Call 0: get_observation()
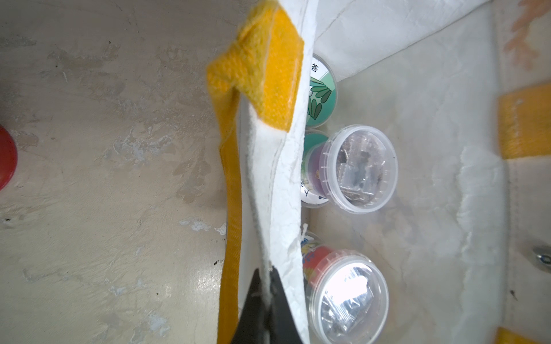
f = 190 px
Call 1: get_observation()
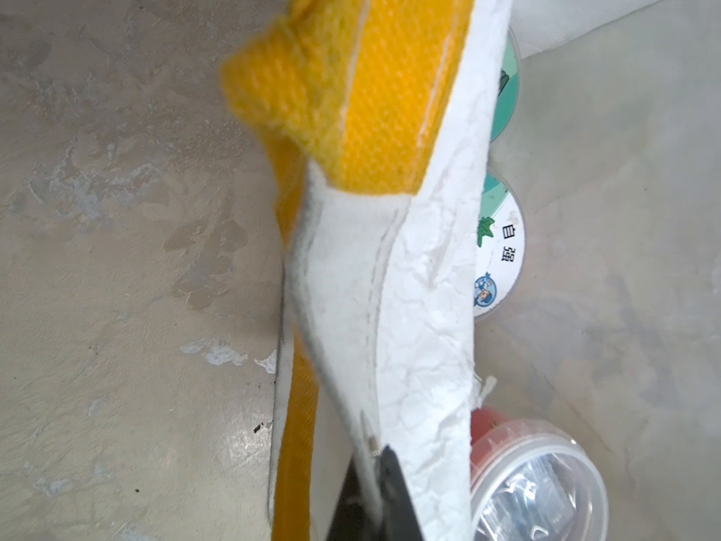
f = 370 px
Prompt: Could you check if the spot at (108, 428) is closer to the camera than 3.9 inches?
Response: no

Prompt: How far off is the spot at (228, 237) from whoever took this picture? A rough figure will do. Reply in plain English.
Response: Close to 10 inches.

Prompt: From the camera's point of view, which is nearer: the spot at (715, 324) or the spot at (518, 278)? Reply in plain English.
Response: Closer: the spot at (715, 324)

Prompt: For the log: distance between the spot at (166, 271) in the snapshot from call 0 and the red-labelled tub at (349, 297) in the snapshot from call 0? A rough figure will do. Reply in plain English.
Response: My estimate is 9 inches.

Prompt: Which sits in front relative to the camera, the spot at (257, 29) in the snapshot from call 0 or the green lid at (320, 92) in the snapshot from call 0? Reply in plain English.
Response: The nearer one is the spot at (257, 29) in the snapshot from call 0.

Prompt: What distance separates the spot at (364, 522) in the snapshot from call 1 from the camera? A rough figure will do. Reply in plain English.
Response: Its depth is about 3 inches.

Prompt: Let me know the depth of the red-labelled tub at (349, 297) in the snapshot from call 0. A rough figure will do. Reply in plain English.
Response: 6 inches from the camera.

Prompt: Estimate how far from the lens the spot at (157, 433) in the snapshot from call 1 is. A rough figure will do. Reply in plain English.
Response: The depth is 10 inches.

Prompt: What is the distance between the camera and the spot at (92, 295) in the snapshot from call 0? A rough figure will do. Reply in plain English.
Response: I'd say 9 inches.

